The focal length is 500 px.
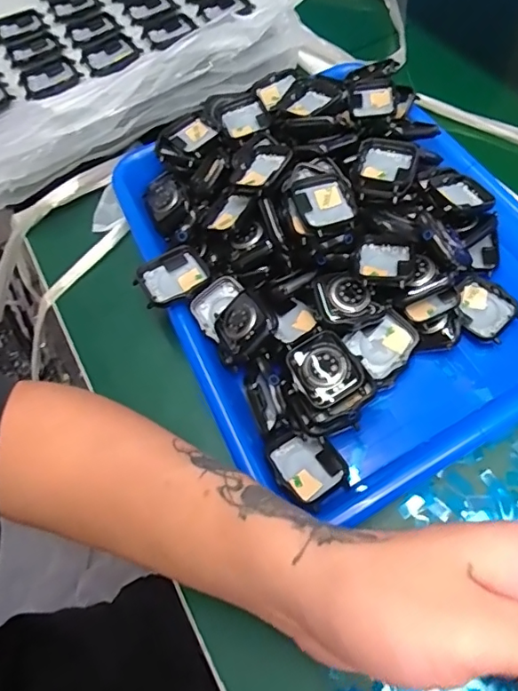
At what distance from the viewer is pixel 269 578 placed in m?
0.212

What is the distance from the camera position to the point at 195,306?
345mm

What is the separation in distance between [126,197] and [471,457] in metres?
0.325

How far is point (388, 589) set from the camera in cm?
18.4

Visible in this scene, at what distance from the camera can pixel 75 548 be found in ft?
3.050

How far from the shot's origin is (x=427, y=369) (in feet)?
1.060

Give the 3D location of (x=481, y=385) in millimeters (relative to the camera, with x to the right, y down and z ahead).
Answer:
(140, 24, 307)

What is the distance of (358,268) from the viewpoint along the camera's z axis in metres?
0.314

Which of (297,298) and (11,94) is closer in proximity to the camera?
(297,298)

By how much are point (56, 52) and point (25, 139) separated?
11.0 cm

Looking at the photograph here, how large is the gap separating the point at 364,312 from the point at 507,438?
0.372 feet

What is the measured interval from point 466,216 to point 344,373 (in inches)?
5.68

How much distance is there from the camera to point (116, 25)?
0.451 metres

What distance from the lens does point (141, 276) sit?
350 millimetres

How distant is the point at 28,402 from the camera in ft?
1.007

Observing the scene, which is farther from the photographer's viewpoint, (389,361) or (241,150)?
(241,150)

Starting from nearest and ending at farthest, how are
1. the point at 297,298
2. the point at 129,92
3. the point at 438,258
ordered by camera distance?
1. the point at 438,258
2. the point at 297,298
3. the point at 129,92

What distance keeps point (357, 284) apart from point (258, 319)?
6.6 centimetres

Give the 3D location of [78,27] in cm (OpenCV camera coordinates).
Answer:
(-16.5, -29.5, 45.6)

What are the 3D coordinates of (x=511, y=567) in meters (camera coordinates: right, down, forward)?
(0.091, 0.079, 0.183)

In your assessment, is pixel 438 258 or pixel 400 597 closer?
pixel 400 597

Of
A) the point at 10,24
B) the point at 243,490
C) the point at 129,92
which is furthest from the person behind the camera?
the point at 10,24

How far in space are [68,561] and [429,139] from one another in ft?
2.857
